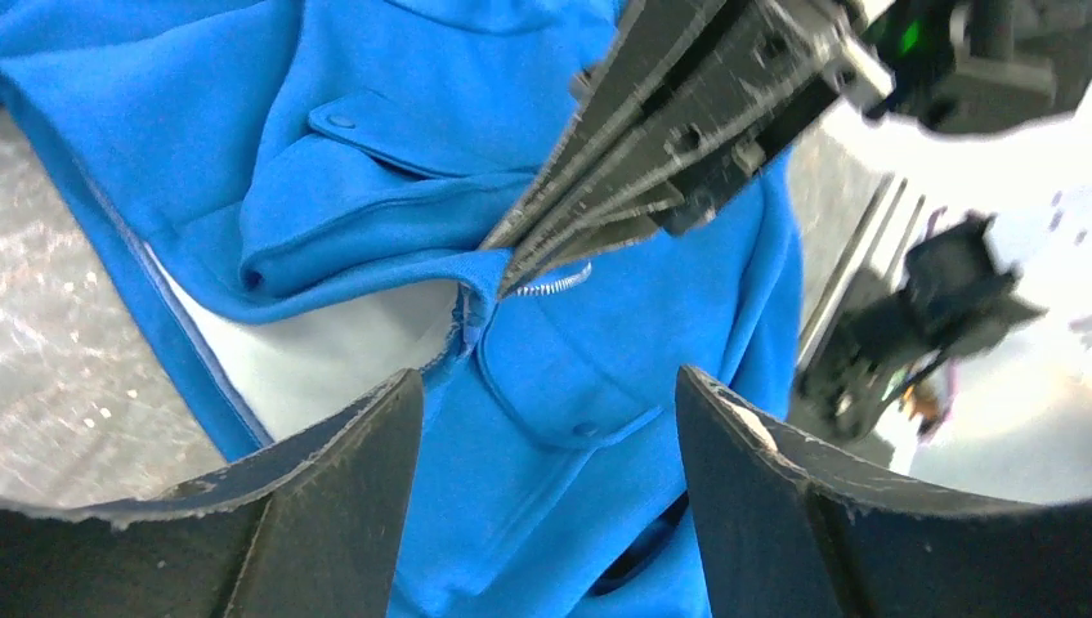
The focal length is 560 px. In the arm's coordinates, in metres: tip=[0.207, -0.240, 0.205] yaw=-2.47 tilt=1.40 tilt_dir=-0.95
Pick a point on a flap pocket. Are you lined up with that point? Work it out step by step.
Flap pocket: at (567, 386)
Where the gripper would land if lowered vertically: (441, 502)
Offset right in the picture ≈ 0.075 m
Offset up in the picture ≈ 0.077 m
Picture right, in the arm's axes = (cos(yaw), sin(yaw)) = (cos(-2.47), sin(-2.47)) = (-0.783, -0.622)
Picture up, in the arm's axes = (-sin(yaw), cos(yaw)) = (0.622, -0.783)
Move = offset right × picture right + offset up × picture up = 0.075 × (-0.783, -0.622) + 0.077 × (0.622, -0.783) = (-0.011, -0.107) m
Goal = tip + move = (0.207, -0.240) + (-0.011, -0.107) = (0.196, -0.347) m
Length of the move = √((-0.011)² + (-0.107)²) = 0.108 m
Lined up (within 0.02 m)? 0.108 ≥ 0.02, so no
